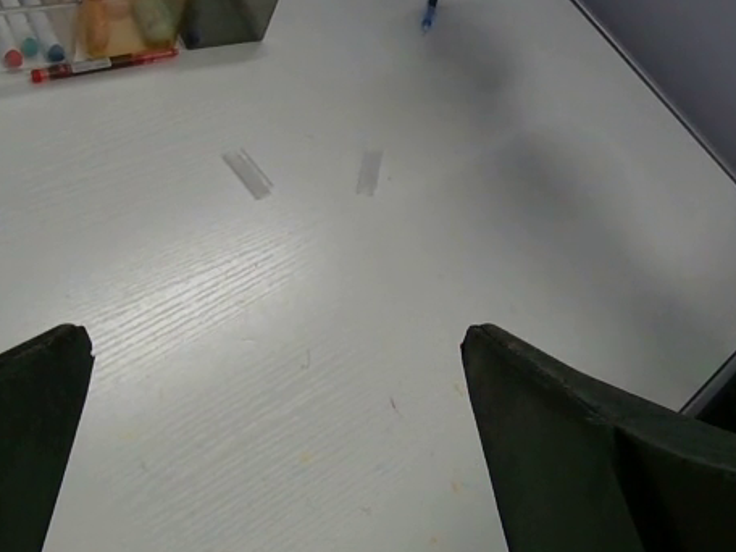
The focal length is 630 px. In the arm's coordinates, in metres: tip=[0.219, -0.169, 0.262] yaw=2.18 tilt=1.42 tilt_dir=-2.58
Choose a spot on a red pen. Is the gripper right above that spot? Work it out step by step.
Red pen: pixel (104, 65)
Spot straight below the gripper: (162, 510)
Gap right in the picture ≈ -0.078 m
Gap up in the picture ≈ 0.319 m
Picture right, in the arm's axes = (cos(yaw), sin(yaw)) = (cos(2.18), sin(2.18)) = (-0.572, 0.820)
Picture up, in the arm's axes = (-sin(yaw), cos(yaw)) = (-0.820, -0.572)
Move = gap right * picture right + gap up * picture up = -0.078 * (-0.572, 0.820) + 0.319 * (-0.820, -0.572) = (-0.217, -0.246) m
Goal = tip + move = (0.219, -0.169) + (-0.217, -0.246) = (0.002, -0.415) m
Length of the move = sqrt((-0.217)^2 + (-0.246)^2) = 0.328 m
Lined up (within 0.02 m)? 0.328 >= 0.02, so no
